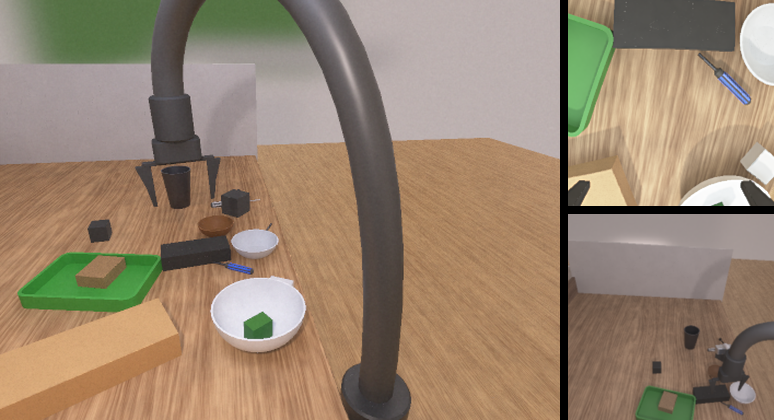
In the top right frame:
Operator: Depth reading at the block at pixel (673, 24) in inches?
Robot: It's about 10.2 inches away.
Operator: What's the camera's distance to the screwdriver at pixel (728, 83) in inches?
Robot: Around 11.6 inches.
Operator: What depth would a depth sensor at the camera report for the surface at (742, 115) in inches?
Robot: It's 12.5 inches away.
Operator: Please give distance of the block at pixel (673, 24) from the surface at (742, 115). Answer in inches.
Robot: Roughly 6.3 inches in a straight line.
